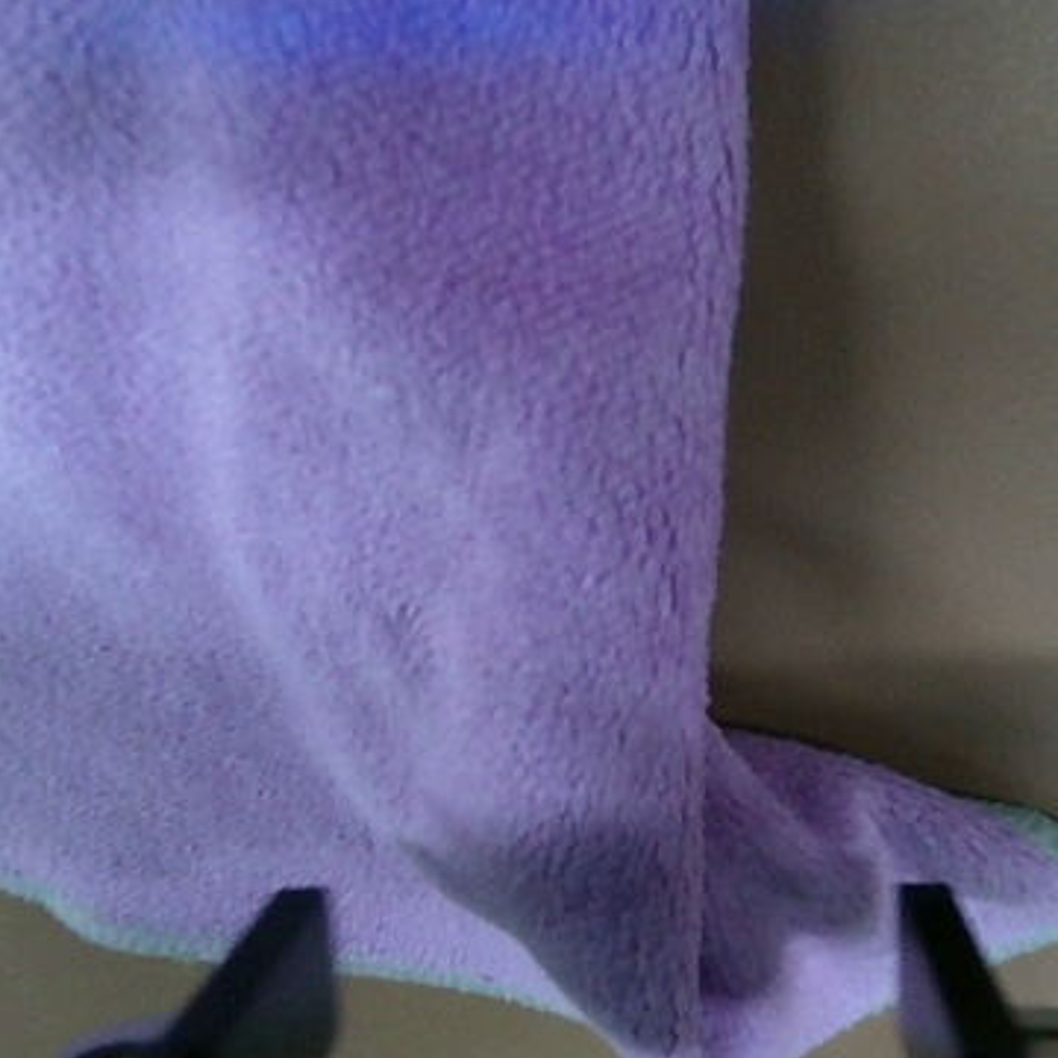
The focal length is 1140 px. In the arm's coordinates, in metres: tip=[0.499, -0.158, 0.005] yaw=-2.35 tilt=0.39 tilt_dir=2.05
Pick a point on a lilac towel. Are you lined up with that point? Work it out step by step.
Lilac towel: pixel (242, 168)
Going straight down, the gripper lands at: (613, 912)
Error right in the picture ≈ -0.036 m
Error up in the picture ≈ 0.105 m
Picture right, in the arm's axes = (cos(yaw), sin(yaw)) = (cos(-2.35), sin(-2.35)) = (-0.703, -0.711)
Picture up, in the arm's axes = (-sin(yaw), cos(yaw)) = (0.711, -0.703)
Move = error right × picture right + error up × picture up = -0.036 × (-0.703, -0.711) + 0.105 × (0.711, -0.703) = (0.100, -0.048) m
Goal = tip + move = (0.499, -0.158) + (0.100, -0.048) = (0.599, -0.206) m
Length of the move = √(0.100² + (-0.048)²) = 0.111 m
Lined up (within 0.02 m)? 0.111 ≥ 0.02, so no
